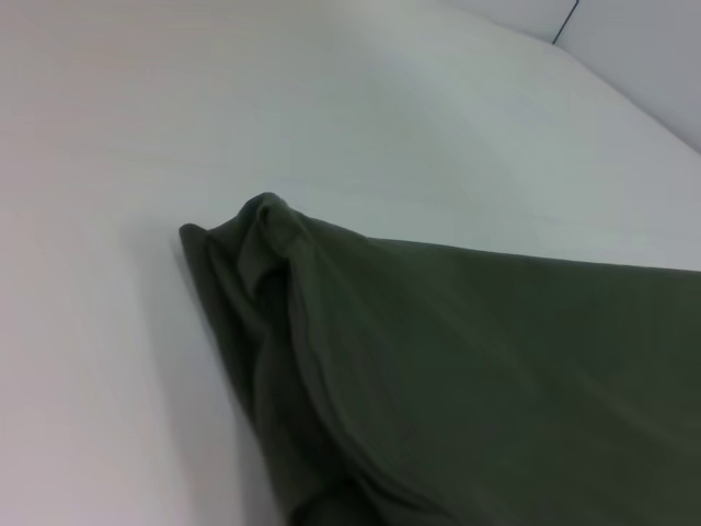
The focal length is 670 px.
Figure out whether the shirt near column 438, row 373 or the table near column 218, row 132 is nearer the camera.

The shirt

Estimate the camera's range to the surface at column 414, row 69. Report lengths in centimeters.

73.5 centimeters

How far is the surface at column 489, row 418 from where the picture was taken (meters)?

0.307 meters

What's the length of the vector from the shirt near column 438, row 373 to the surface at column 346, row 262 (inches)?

3.1 inches

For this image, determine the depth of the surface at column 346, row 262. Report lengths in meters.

0.358 meters

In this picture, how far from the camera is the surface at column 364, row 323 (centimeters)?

32.1 centimeters

